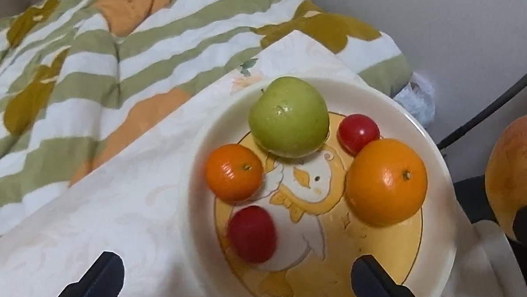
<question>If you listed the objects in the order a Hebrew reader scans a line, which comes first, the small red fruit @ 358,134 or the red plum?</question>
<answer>The small red fruit</answer>
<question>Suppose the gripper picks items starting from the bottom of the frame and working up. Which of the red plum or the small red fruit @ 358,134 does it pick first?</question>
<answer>The red plum</answer>
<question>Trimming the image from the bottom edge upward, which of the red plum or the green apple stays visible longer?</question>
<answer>The green apple</answer>
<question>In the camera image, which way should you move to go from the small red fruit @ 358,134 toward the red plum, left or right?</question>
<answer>Left</answer>
